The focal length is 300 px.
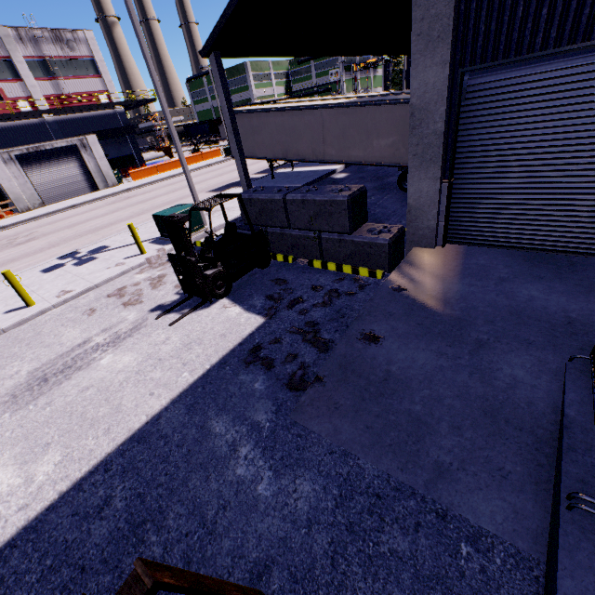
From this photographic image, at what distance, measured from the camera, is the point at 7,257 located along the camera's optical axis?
15.5 metres

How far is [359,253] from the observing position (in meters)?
7.61

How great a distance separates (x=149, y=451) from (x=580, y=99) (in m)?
8.74

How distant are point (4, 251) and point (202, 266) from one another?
16624 mm

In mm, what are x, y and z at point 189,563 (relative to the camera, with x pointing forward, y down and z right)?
(3113, 2787, -1133)

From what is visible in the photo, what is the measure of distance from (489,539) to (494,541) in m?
0.04

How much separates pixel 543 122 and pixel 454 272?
2961 millimetres

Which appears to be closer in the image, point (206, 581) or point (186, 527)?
point (206, 581)

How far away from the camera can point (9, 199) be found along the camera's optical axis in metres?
25.7

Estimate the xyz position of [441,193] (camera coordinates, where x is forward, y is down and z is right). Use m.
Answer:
(6.68, -2.33, 3.22)

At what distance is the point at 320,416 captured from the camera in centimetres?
429

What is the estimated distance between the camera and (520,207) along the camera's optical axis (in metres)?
6.10

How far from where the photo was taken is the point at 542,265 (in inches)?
232

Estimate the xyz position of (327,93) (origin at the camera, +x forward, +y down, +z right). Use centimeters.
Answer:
(7812, -5359, 793)

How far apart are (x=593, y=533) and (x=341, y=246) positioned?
21.0ft

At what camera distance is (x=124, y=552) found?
10.8 feet

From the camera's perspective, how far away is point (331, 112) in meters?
15.3

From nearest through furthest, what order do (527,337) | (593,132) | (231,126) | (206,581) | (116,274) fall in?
1. (206,581)
2. (527,337)
3. (593,132)
4. (231,126)
5. (116,274)

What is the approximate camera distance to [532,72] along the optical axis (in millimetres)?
5047

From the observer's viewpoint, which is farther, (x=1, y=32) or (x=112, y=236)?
(x=1, y=32)

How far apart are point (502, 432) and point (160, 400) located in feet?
16.6

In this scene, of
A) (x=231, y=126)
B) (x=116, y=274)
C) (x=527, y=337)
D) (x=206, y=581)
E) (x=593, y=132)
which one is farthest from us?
(x=116, y=274)

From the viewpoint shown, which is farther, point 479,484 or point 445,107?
point 445,107
